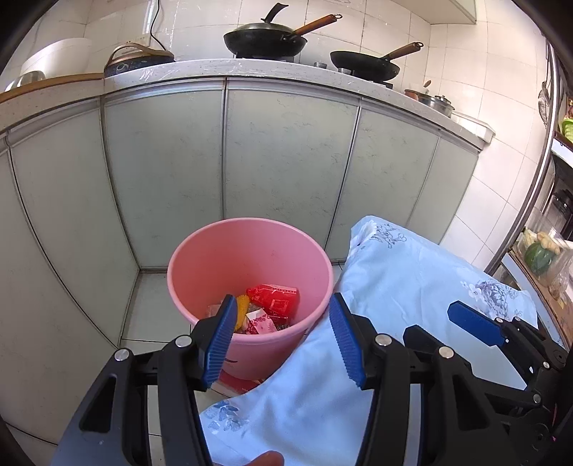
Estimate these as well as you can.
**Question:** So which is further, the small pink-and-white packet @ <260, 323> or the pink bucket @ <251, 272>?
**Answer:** pink bucket

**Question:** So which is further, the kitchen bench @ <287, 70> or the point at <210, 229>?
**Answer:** kitchen bench @ <287, 70>

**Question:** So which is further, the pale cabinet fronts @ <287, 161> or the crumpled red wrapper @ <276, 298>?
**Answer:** pale cabinet fronts

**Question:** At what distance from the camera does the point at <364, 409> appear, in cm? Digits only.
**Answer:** 16.2

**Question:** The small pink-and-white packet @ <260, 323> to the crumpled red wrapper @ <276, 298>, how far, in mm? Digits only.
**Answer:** 54

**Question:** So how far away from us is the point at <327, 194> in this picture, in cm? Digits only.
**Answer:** 74.3

